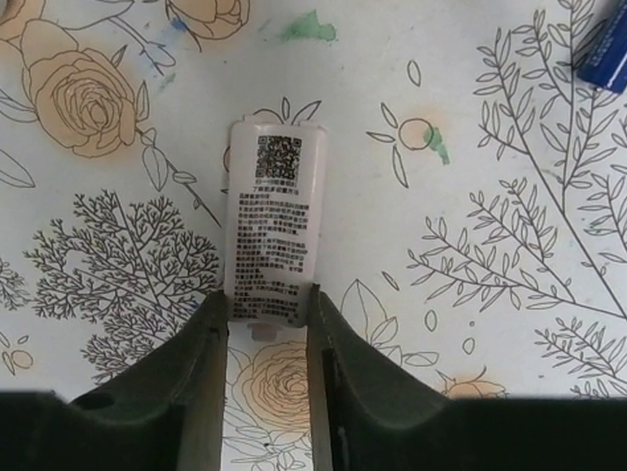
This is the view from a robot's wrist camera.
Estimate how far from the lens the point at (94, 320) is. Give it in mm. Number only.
154
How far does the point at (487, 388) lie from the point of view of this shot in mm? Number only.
168
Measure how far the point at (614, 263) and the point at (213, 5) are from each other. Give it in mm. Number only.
124
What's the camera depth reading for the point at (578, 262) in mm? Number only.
147
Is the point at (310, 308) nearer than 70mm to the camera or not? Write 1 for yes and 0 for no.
0
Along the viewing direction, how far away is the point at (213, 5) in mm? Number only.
114
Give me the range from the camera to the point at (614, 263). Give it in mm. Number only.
147
